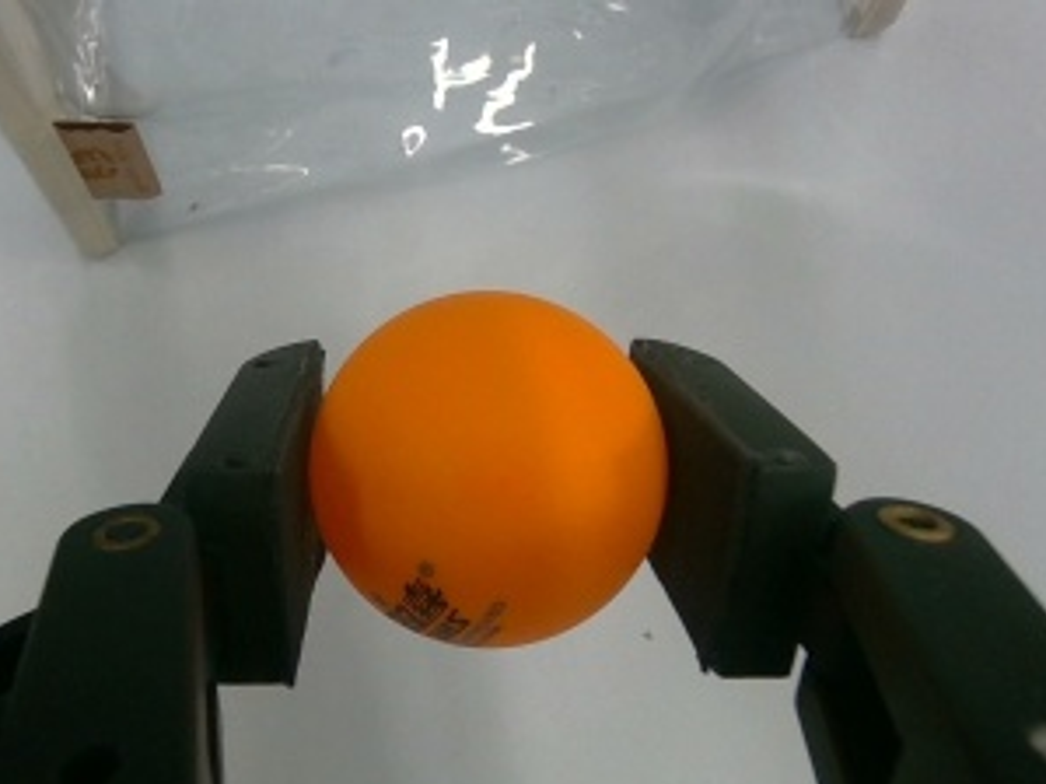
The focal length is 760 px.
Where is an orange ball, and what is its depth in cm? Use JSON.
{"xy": [491, 467], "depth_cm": 7.9}
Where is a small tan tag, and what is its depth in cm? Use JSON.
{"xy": [106, 148], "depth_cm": 17.8}
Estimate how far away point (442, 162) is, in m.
0.228
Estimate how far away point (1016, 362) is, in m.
0.221
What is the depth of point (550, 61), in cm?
23.0
